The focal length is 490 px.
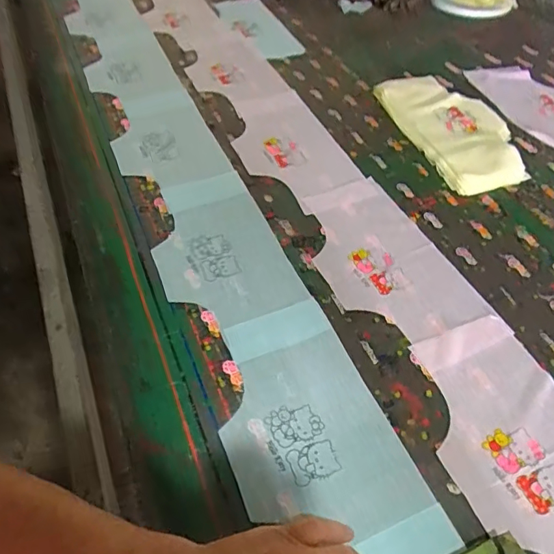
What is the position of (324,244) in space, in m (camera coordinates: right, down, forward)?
(0.067, -0.046, 0.684)

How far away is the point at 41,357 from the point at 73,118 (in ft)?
4.531

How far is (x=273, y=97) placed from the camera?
3.234 ft

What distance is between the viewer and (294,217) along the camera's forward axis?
734 mm

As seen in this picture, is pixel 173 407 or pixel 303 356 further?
pixel 303 356

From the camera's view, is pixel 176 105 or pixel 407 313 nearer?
pixel 407 313

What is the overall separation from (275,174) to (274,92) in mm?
289

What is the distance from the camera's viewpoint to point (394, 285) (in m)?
0.640

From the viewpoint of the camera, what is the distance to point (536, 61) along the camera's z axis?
1.080 metres

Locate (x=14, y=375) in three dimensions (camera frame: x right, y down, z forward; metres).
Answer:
(-1.017, 0.382, 1.883)

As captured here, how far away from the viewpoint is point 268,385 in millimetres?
540

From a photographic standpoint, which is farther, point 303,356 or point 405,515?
point 303,356

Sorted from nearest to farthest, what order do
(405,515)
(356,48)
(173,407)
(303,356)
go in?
1. (405,515)
2. (173,407)
3. (303,356)
4. (356,48)

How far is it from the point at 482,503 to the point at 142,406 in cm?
35.4

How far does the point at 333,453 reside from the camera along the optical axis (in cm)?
49.5

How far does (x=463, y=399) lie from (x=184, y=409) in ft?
0.993

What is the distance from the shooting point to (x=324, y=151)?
2.774ft

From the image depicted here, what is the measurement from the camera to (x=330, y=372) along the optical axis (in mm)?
554

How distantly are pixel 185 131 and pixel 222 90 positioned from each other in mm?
158

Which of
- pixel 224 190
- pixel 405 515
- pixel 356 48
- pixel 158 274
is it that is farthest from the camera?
pixel 356 48

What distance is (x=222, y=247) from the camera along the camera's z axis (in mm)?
686

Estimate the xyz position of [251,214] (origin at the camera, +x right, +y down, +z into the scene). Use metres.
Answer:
(-0.038, -0.093, 0.727)

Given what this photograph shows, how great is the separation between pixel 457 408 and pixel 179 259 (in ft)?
1.300
